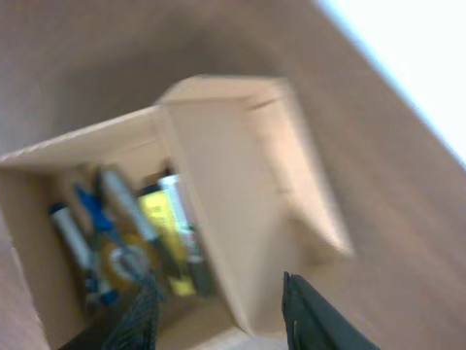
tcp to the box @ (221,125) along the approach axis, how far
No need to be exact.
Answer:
23cm.
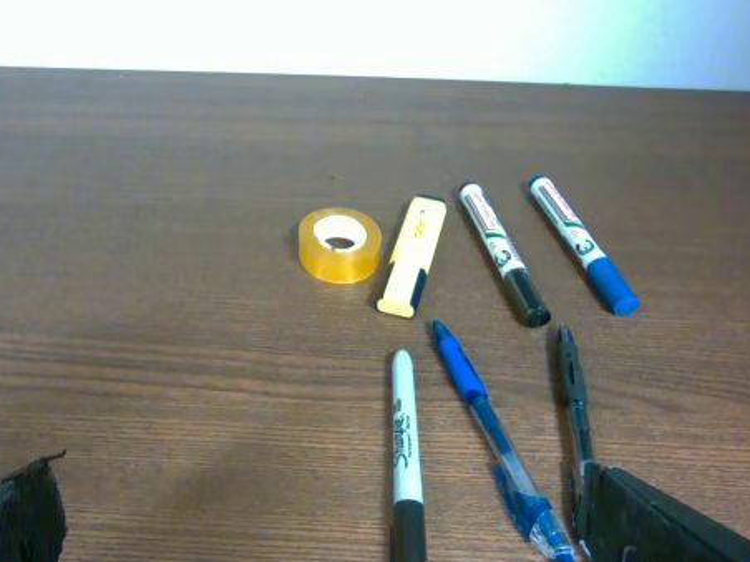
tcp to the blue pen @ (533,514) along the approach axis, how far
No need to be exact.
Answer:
10cm.
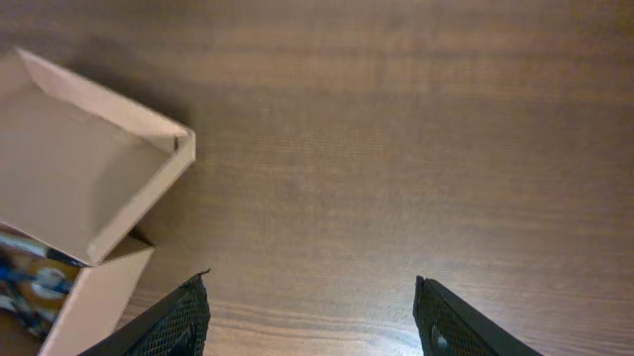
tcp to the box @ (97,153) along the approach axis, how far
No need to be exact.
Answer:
22cm.
